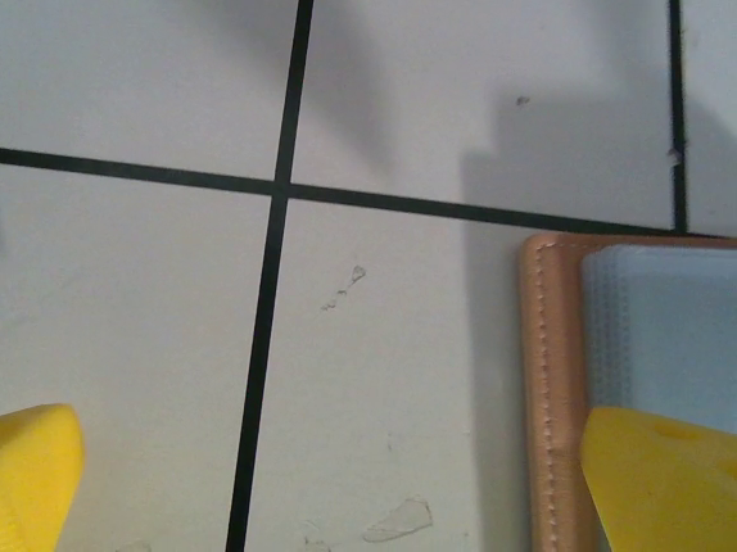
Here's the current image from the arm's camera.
If the hand keeps moving straight where it points, how far until the fingertips are level with the card holder near (634, 334)?
Approximately 2.0 centimeters.
What is the lateral distance, with direction, from the gripper tips to the card holder near (634, 334)?
Right: 6.5 centimeters.
Find the gripper-frame vertical offset from the pointing axis to the card holder near (634, 334).
Up: 0.7 centimeters.
